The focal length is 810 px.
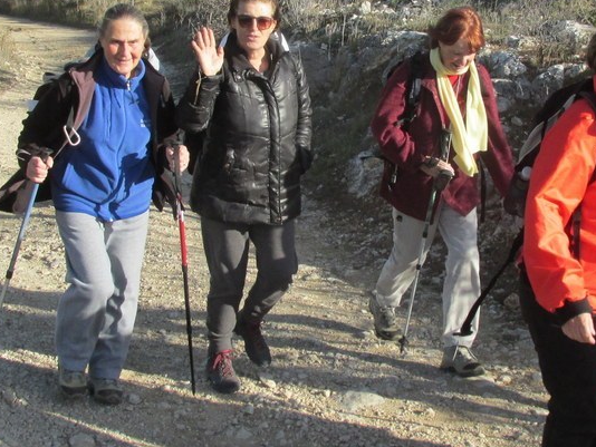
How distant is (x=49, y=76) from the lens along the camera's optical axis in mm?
4133

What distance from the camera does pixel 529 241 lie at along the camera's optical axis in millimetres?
2655

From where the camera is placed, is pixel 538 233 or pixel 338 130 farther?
pixel 338 130

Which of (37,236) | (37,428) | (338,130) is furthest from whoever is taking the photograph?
(338,130)

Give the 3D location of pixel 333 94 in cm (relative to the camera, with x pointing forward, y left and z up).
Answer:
(975, -42, 158)

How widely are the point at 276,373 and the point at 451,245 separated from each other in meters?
1.17

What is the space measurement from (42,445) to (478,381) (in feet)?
7.31

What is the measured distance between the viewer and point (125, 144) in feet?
12.8

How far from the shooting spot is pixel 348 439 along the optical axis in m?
3.86

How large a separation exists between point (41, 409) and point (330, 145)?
5137 millimetres

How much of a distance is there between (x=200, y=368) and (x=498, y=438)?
1.61 m

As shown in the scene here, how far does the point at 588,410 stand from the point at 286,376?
192 centimetres

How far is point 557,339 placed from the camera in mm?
2772

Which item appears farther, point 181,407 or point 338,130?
point 338,130

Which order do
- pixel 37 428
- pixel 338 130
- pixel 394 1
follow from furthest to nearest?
pixel 394 1
pixel 338 130
pixel 37 428

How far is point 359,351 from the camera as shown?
4.75 m

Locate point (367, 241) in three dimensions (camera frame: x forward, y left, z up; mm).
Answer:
(6645, -562, -139)

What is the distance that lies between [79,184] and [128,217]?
30 centimetres

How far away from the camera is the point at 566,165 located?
8.62 feet

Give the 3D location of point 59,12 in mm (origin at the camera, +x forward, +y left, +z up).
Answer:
(25523, 7769, 6869)

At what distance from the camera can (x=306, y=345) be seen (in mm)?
4819

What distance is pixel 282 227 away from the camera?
13.6 ft

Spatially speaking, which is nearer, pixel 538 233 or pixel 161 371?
pixel 538 233
